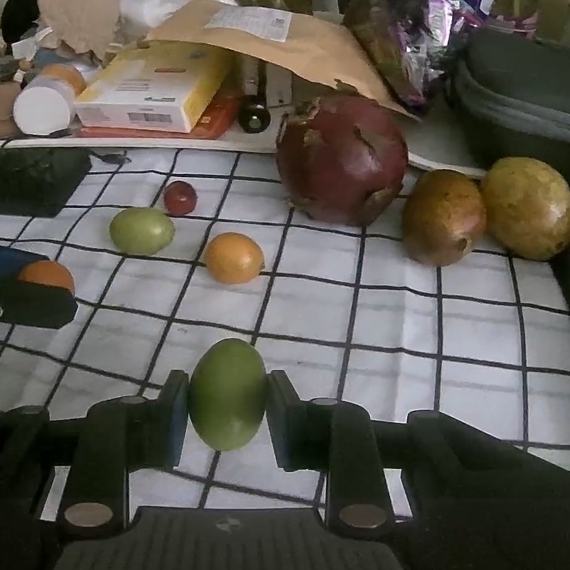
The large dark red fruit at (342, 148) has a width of 7.4 cm.
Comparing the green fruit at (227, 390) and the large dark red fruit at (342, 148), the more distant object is the large dark red fruit.
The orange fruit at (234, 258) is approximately 3.2 cm in width.
